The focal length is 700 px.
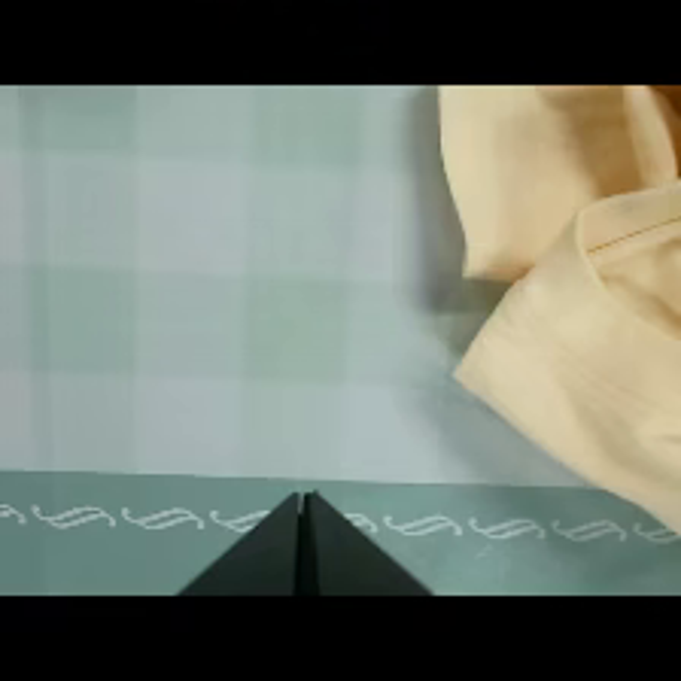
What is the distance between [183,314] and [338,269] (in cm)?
6.3

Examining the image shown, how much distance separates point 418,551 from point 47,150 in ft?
0.72

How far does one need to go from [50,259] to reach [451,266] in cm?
15.4

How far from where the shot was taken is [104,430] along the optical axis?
0.28 meters

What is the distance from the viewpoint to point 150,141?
255 millimetres

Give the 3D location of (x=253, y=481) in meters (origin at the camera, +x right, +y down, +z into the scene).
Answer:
(-0.018, 0.043, 0.292)

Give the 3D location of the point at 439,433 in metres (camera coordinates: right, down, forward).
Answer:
(0.060, 0.023, 0.291)

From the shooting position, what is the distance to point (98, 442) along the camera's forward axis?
28.3cm

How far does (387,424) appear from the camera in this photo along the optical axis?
0.947 feet

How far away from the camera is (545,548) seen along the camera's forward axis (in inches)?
12.04

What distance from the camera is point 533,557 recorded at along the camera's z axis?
306mm

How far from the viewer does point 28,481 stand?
0.29m

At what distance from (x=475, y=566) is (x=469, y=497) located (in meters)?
0.03

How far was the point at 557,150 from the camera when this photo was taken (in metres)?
0.26

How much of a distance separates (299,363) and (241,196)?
0.07 meters

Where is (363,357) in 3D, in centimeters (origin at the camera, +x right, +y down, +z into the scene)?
(2.7, -0.9, 28.1)

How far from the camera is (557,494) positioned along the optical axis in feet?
0.99

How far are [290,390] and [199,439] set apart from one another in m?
0.04
